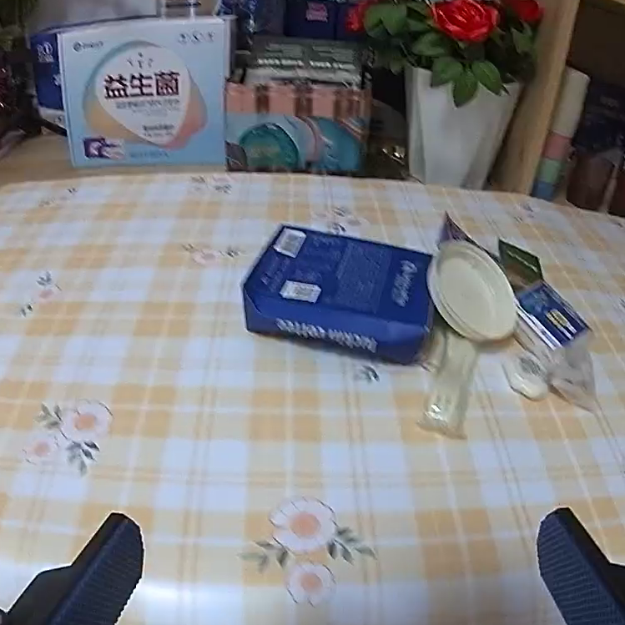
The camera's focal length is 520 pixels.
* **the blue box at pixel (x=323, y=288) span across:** 15.2 cm.
